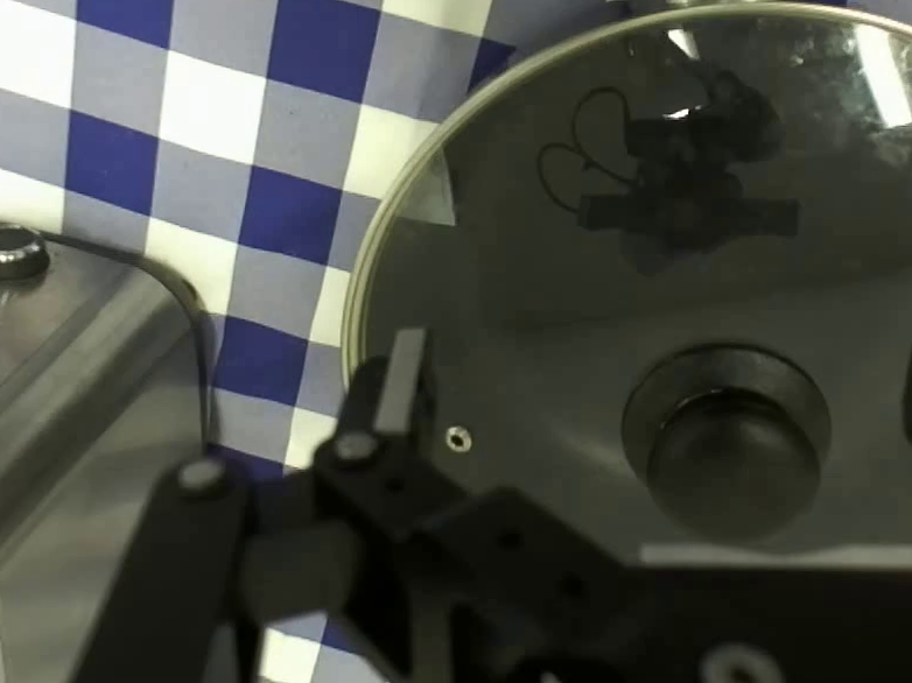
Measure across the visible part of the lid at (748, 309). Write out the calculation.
Real size ≈ 14.7 cm
Edge pixels: (738, 547), (763, 4)
Size in the image = √((763 - 738)² + (547 - 4)²) = 544 px
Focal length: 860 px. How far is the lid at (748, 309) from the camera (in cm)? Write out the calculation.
Depth = focal length × real size / size in the image = 860 × 14.7 / 544 = 23.2 cm
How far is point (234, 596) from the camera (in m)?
0.09
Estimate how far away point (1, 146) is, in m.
0.40
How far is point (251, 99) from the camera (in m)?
0.37
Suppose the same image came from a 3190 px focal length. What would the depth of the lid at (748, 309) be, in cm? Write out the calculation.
Depth = focal length × real size / size in the image = 3190 × 14.7 / 544 = 86.2 cm
